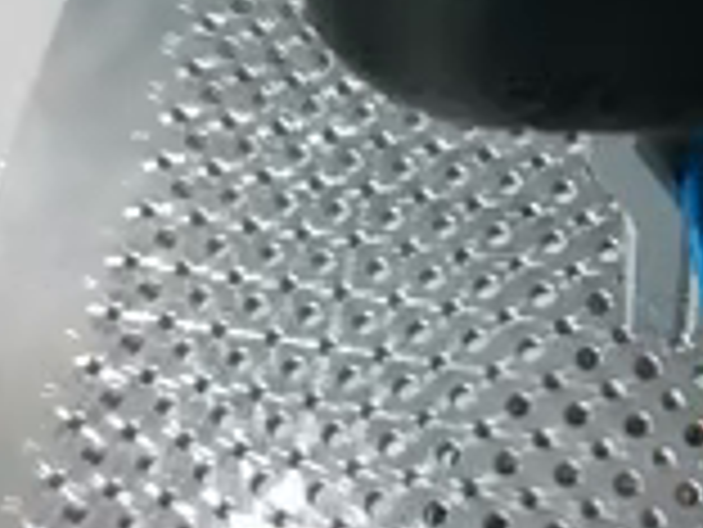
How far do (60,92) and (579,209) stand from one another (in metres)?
0.207

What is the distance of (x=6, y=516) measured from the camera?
487 millimetres

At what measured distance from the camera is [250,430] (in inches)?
18.75

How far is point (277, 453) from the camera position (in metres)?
0.471

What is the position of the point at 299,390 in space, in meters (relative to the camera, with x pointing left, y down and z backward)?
(0.017, 0.043, -0.478)

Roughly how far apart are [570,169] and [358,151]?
79mm

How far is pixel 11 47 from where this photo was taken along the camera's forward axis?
23.11 inches

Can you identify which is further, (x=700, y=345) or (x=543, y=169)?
(x=543, y=169)

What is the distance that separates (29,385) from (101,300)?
37 mm

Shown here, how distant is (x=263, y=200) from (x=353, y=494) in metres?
0.115

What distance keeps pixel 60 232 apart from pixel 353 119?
11.4 centimetres

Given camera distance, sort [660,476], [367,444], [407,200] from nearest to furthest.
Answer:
[660,476] < [367,444] < [407,200]

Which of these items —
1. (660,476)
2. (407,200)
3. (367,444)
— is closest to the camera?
(660,476)

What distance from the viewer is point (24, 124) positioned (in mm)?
546

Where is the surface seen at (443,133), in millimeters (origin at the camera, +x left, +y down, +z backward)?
(-33, -48, -503)

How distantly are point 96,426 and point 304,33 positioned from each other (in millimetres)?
164

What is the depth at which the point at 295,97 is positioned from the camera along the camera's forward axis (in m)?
0.523

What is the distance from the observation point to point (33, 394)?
1.647ft

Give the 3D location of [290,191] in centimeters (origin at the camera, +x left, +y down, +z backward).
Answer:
(2.2, -2.6, -50.8)

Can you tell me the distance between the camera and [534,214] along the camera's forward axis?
482mm

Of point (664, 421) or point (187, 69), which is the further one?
point (187, 69)

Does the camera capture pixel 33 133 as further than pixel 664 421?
Yes

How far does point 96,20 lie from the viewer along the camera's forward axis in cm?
55.8
